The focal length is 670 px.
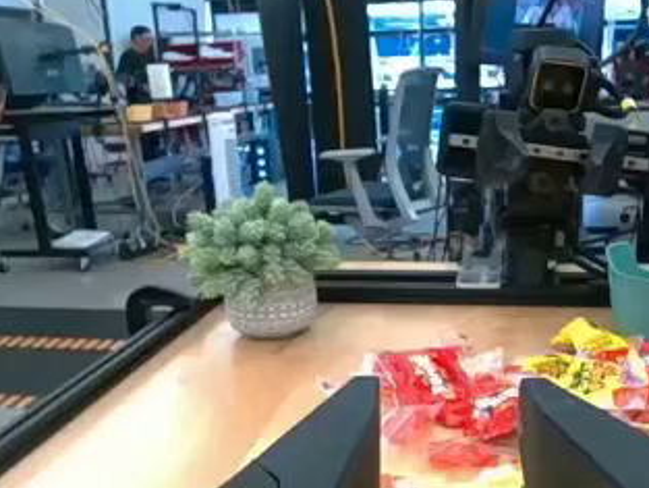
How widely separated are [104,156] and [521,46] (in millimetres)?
4311

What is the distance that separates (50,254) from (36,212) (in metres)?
0.242

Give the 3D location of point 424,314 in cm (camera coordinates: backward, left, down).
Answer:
(-72.4, -11.0, 7.7)

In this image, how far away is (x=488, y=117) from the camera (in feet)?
1.818

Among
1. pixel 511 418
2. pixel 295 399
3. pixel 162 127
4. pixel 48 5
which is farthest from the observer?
pixel 48 5

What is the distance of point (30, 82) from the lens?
12.761ft

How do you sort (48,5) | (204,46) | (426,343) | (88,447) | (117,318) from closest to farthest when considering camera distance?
(88,447)
(426,343)
(117,318)
(48,5)
(204,46)

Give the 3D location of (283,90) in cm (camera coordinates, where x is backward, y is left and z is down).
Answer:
(-320.5, 18.0, -70.6)

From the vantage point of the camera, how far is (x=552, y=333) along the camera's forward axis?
0.641m

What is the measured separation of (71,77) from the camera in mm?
4224

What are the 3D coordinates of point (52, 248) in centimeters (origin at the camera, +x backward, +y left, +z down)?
(-393.4, 149.6, 3.1)

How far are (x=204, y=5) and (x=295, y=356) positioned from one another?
18.319 feet

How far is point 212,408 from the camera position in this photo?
0.548 meters

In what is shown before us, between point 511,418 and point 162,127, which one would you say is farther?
point 162,127

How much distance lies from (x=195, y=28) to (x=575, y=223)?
525.5cm

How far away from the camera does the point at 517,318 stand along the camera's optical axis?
0.688m

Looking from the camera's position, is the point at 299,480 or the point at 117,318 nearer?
the point at 299,480

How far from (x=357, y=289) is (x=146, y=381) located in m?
0.273

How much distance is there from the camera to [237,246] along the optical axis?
25.28 inches

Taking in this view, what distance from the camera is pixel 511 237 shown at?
0.739m

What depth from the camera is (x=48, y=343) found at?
3.120 m

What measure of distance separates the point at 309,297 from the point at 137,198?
12.348ft

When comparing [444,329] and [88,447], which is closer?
[88,447]
